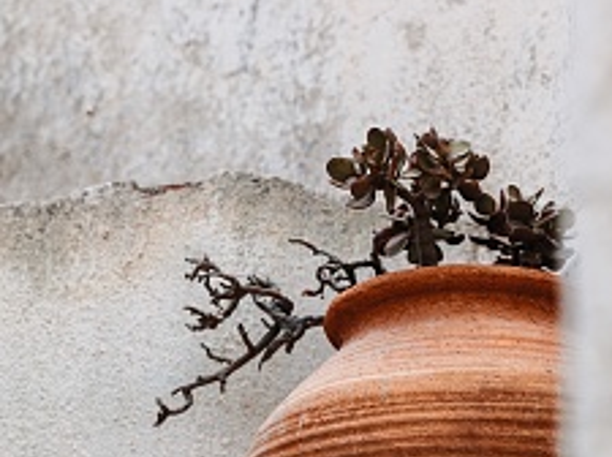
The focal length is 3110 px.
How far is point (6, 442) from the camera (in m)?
2.597
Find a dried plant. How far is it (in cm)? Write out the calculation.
Position in the image: (412, 232)
Endpoints: (161, 401), (542, 194)
Apparent size = √((542 - 161)² + (401 - 194)²) = 434 px
Physical size ≈ 33.3 cm
Distance from the camera = focal length × physical size / apparent size = 3110 × 33.3 / 434 = 238.6 cm
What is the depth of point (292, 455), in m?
2.239
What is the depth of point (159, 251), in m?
2.627
